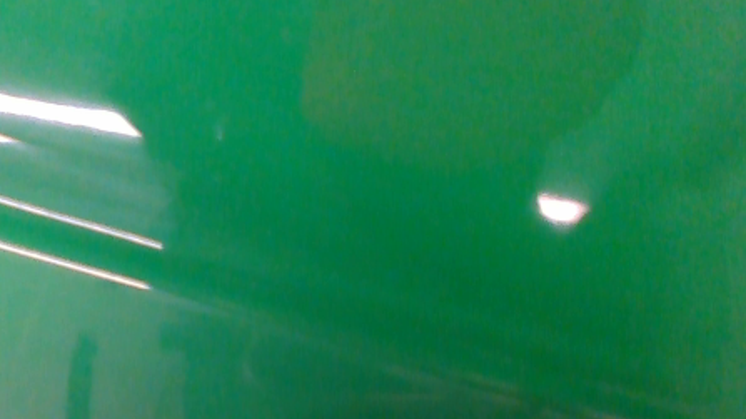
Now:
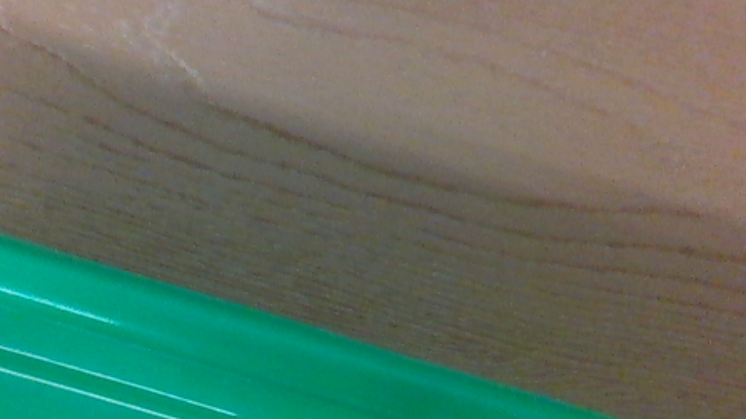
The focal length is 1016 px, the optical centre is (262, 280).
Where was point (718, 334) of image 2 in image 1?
out of view
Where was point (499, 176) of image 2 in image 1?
out of view
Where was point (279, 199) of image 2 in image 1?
out of view
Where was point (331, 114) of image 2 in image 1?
out of view
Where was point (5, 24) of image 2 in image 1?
out of view
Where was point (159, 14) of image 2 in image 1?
out of view
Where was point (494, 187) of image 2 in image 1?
out of view
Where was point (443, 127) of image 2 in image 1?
out of view
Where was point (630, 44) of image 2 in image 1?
out of view
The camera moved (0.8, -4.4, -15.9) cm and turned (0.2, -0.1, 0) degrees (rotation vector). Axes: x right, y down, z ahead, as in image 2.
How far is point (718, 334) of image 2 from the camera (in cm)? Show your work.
Match in image 1: out of view, so can't triangulate
Depth ≈ 32.3 cm
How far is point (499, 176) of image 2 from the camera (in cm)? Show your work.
Match in image 1: out of view, so can't triangulate
Depth ≈ 32.7 cm
